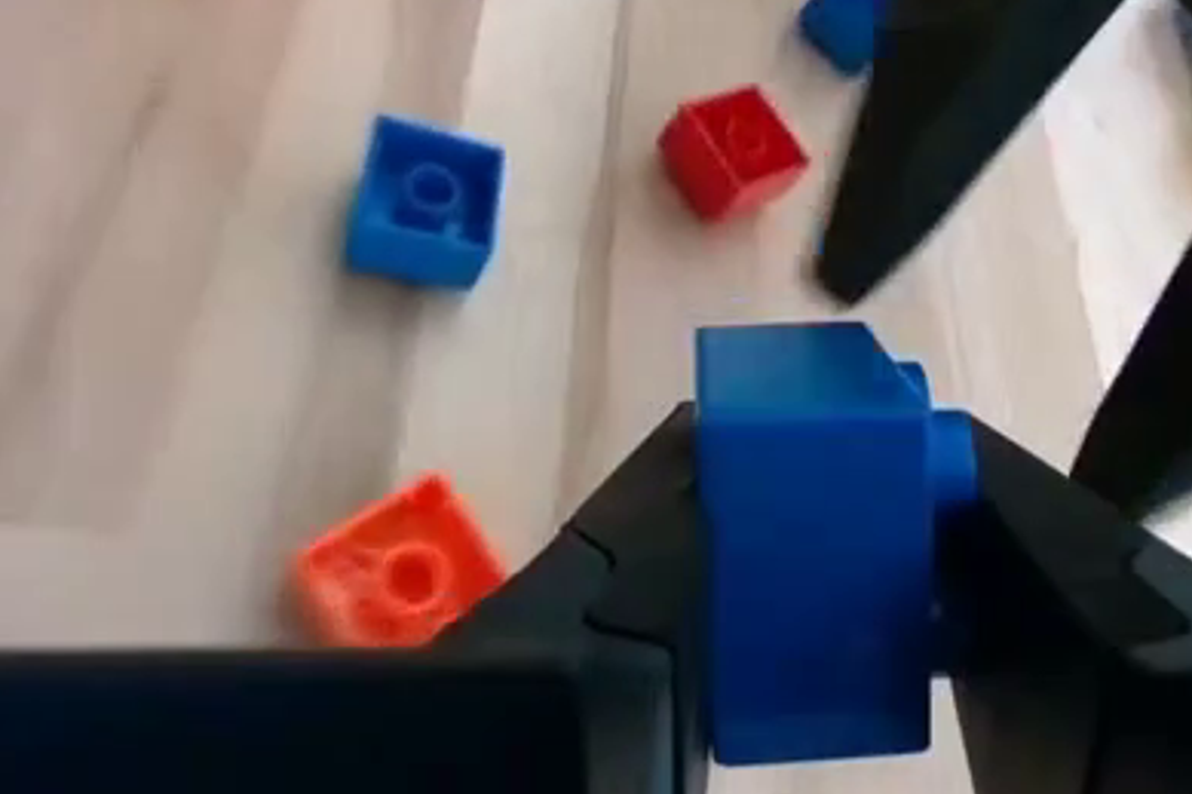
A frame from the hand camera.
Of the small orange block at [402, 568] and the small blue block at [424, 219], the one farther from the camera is the small blue block.
